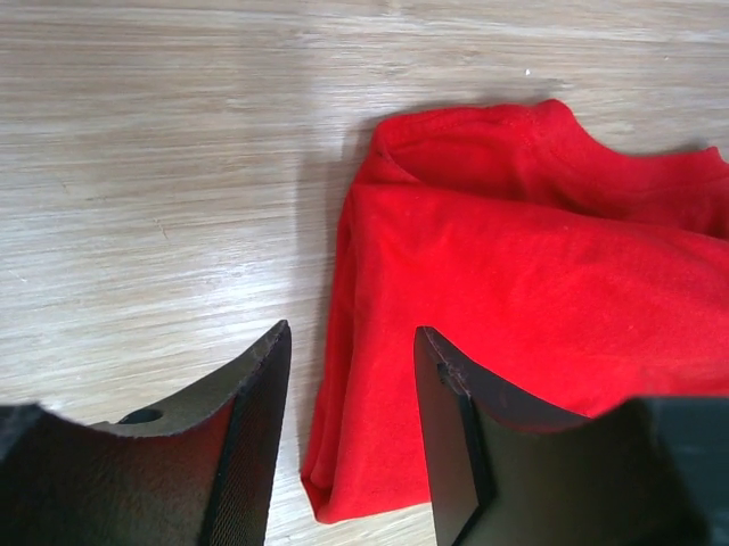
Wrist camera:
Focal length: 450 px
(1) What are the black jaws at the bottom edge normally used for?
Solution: They are used for gripping and picking up objects.
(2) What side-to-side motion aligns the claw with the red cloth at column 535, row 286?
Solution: Right: 8.1 cm
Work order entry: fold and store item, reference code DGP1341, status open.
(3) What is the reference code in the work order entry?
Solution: DGP1341
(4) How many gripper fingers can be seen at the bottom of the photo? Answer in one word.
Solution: Two
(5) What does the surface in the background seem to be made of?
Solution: It seems to be made of wood or a wood-look material.
